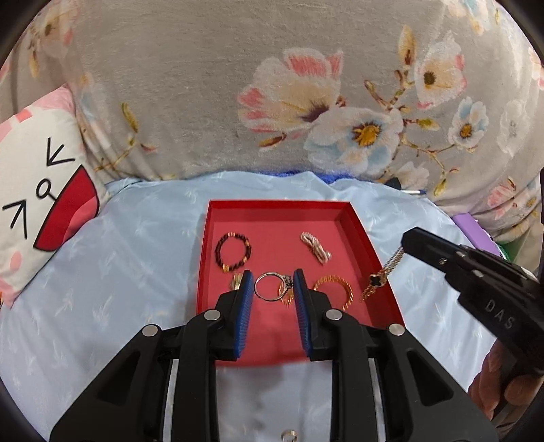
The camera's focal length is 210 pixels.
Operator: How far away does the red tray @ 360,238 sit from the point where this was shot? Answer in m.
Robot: Maybe 0.317 meters.
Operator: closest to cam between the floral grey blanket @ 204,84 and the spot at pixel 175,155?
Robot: It's the floral grey blanket @ 204,84.
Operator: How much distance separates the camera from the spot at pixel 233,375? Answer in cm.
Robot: 18.5 centimeters, roughly.
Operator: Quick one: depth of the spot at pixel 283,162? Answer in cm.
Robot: It's about 44.3 centimeters away.
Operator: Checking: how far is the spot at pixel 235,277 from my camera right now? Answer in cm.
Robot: 27.5 centimeters or so.
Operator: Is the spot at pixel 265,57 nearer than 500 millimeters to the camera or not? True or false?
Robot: true
